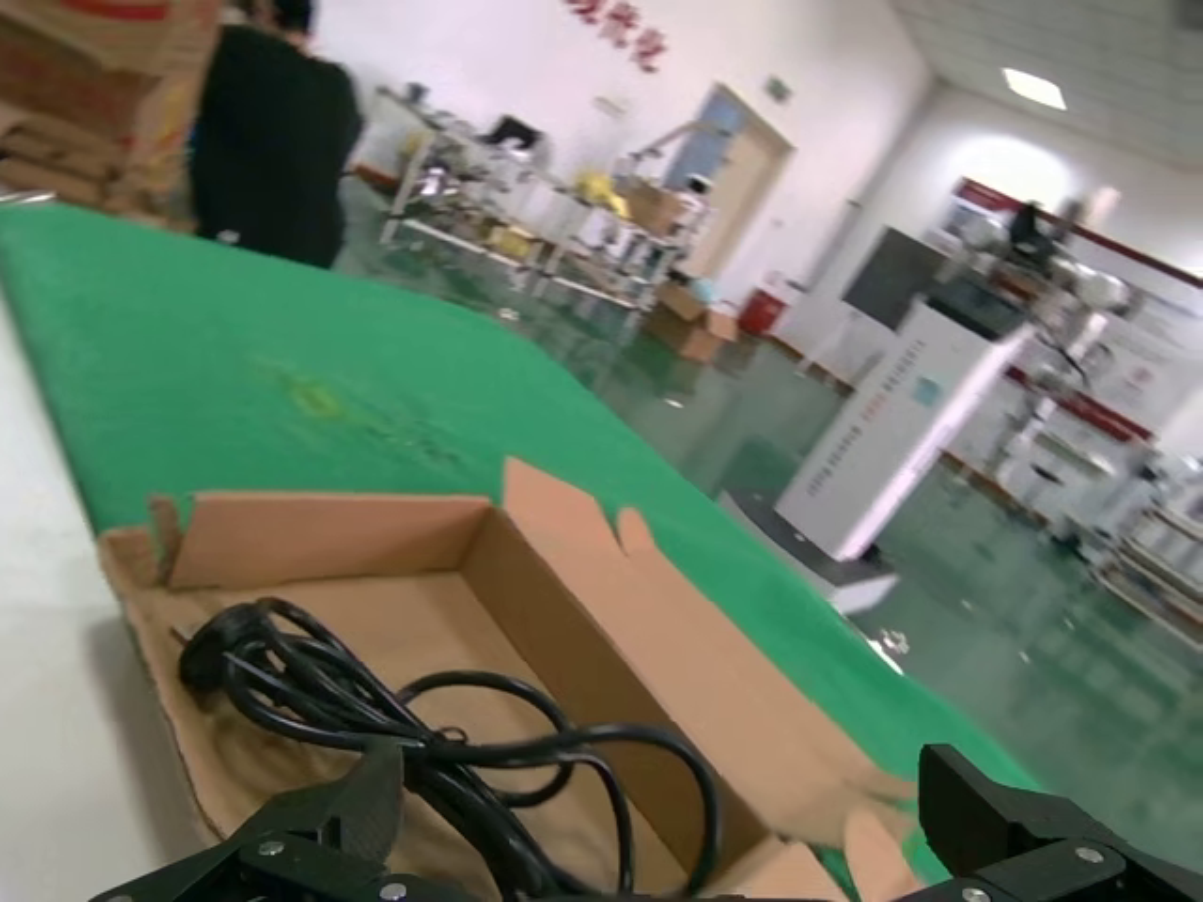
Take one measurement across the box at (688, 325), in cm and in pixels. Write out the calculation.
Real span ≈ 57.7 cm
Endpoints: (657, 305), (720, 346)
Apparent span = √((720 − 657)² + (346 − 305)²) = 75 px
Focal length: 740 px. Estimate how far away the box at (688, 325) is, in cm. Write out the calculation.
Depth = focal length × real span ÷ apparent span = 740 × 57.7 ÷ 75 = 569.3 cm
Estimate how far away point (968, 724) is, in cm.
63.3
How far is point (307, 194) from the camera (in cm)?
202.2
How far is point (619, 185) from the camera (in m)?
5.173
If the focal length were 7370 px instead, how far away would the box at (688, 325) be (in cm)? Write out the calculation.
Depth = focal length × real span ÷ apparent span = 7370 × 57.7 ÷ 75 = 5670.0 cm
